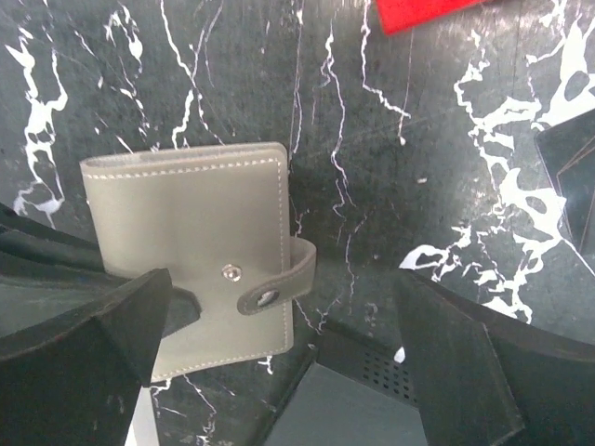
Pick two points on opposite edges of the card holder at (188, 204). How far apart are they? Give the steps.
Physical span ≈ 7.4 cm
Opposite edges: (110, 273), (288, 232)
Span in pixels = √((288 − 110)² + (273 − 232)²) = 183 px
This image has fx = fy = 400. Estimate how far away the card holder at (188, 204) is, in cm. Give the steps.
Distance = focal length × physical span ÷ span in pixels = 400 × 7.4 ÷ 183 = 16.2 cm
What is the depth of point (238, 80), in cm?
15.9
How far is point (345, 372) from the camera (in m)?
0.176
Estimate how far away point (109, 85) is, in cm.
17.3
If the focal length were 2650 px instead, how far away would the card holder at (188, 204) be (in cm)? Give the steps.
Distance = focal length × physical span ÷ span in pixels = 2650 × 7.4 ÷ 183 = 107.2 cm
